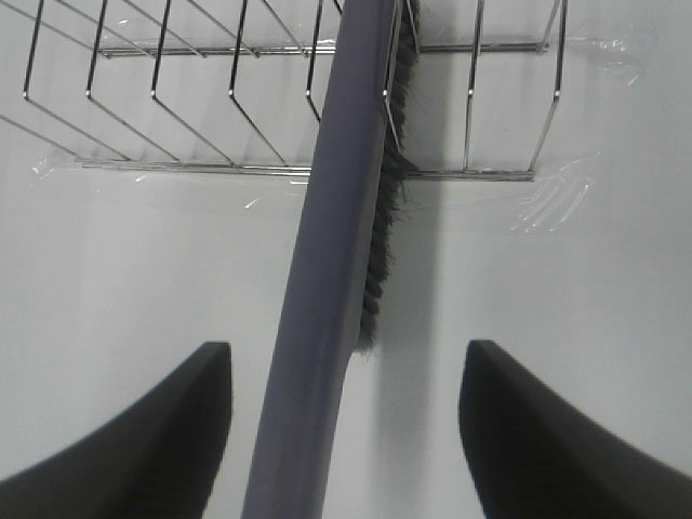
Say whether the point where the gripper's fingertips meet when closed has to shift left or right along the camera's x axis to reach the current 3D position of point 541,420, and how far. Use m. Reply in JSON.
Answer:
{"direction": "right", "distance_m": 0.030}

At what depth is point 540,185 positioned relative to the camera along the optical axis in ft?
1.05

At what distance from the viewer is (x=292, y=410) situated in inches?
8.95

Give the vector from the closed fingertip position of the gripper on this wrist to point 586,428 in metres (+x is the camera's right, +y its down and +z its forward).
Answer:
(0.036, -0.003, -0.037)

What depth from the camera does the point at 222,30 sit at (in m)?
0.37

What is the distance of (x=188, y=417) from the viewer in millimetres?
89

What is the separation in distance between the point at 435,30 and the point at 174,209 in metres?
0.20

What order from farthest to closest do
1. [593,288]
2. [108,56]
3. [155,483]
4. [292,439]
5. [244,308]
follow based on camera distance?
[108,56], [244,308], [593,288], [292,439], [155,483]

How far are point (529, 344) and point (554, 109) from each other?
0.453 feet

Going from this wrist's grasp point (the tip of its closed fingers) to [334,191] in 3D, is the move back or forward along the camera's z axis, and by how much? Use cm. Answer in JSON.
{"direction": "forward", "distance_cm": 13.9}

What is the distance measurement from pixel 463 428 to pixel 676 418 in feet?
0.77

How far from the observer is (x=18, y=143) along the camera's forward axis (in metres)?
0.38

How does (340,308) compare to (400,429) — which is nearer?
(340,308)

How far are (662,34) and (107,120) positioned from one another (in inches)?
13.91

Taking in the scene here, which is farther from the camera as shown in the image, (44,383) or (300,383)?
(44,383)

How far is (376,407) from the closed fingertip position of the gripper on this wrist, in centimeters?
21.1

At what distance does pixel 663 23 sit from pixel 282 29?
0.23 metres

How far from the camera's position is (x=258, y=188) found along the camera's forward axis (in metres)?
0.35

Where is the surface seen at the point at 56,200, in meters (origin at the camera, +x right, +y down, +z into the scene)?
(-0.197, -0.027, 0.372)

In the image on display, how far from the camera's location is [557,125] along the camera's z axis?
0.32m

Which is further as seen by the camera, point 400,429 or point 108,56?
point 108,56

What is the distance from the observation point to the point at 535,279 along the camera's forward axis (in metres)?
0.31

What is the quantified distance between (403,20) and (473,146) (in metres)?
0.09

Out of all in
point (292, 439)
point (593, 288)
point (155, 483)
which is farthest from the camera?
point (593, 288)

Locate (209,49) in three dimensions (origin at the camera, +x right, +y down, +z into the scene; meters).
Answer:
(-0.092, -0.129, 0.366)

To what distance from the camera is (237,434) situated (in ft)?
1.09

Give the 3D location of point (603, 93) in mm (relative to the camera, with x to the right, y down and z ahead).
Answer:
(150, -86, 319)
